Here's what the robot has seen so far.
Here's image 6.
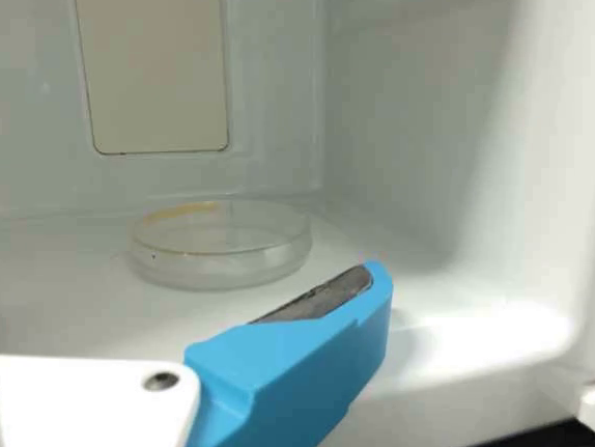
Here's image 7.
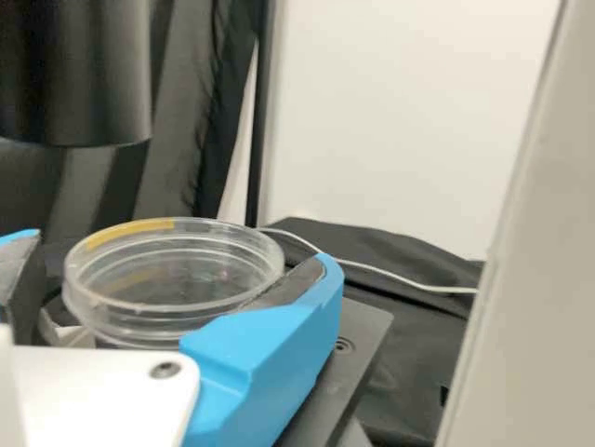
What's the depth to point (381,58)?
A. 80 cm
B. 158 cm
A. 80 cm
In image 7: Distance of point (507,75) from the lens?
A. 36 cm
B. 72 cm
B. 72 cm
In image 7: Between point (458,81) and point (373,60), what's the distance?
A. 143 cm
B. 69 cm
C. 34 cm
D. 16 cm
D. 16 cm
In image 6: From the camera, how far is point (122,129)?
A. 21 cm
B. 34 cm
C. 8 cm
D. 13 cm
B. 34 cm
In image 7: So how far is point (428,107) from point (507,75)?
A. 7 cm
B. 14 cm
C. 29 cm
B. 14 cm
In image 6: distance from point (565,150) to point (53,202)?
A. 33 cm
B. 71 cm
A. 33 cm
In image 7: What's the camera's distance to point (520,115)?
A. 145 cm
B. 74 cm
B. 74 cm
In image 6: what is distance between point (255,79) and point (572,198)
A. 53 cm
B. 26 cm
B. 26 cm
